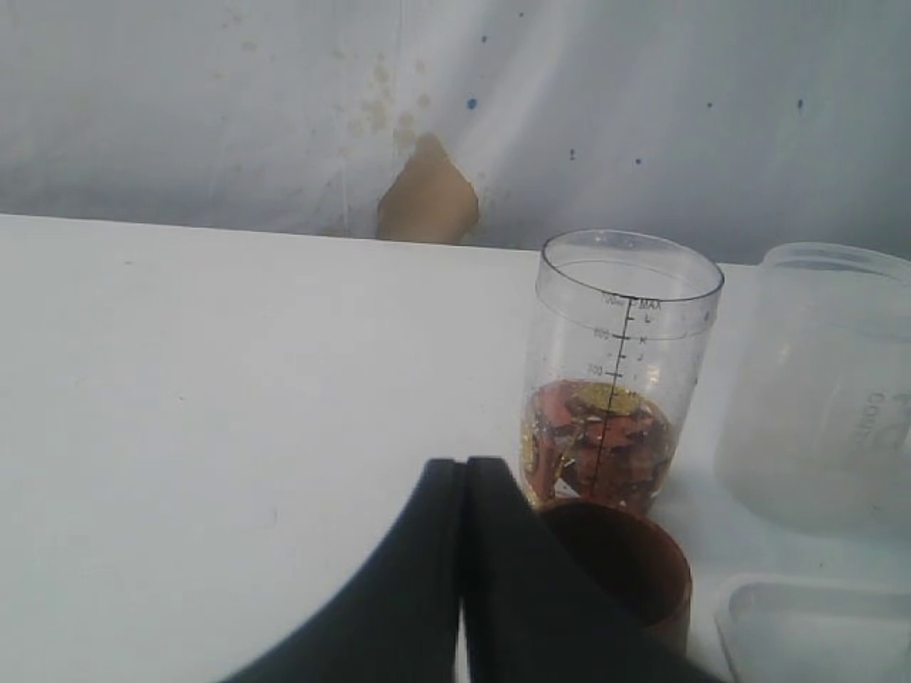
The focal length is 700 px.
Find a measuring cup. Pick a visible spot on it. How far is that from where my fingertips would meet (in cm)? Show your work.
Where the fingertips would meet: pixel (462, 497), depth ~ 12.0 cm
Measuring cup: pixel (628, 299), depth ~ 30.0 cm
Forward = object depth - fingertip depth = 30.0 - 12.0 = 18.0 cm
Right of the fingertips ~ 7.3 cm
Down from the fingertips ~ -3.7 cm
Total distance = sqrt(forward**2 + right**2 + down**2) = sqrt(18.0**2 + 7.3**2 + (-3.7)**2) = 19.8 cm
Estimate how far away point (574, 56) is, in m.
0.686
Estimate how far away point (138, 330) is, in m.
0.528
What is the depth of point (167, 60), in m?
0.693
